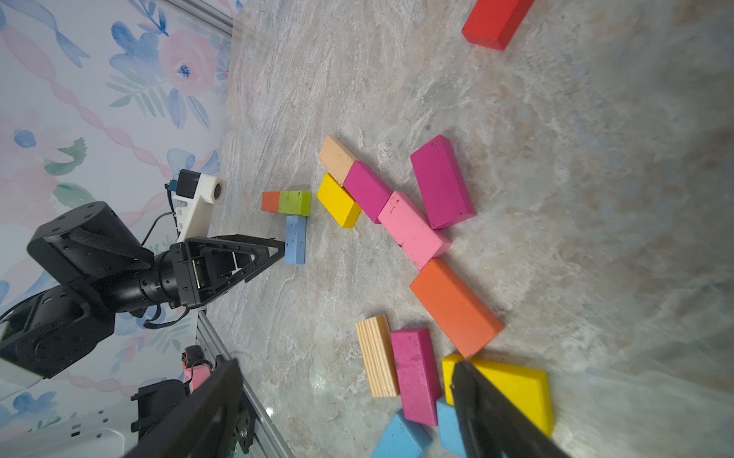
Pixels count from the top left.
What's the camera depth reading for the surface at (432,86)?
[a] 220mm [b] 469mm
a
From this vantage point, how far off is the surface at (476,62)?
[a] 405mm [b] 192mm
b
Which one is more distant from the lens: the surface at (354,297) or the surface at (50,27)?
[a] the surface at (50,27) [b] the surface at (354,297)
a
Which sits in front relative to the camera, the surface at (289,304) or the surface at (400,92)?
[a] the surface at (400,92) [b] the surface at (289,304)
a
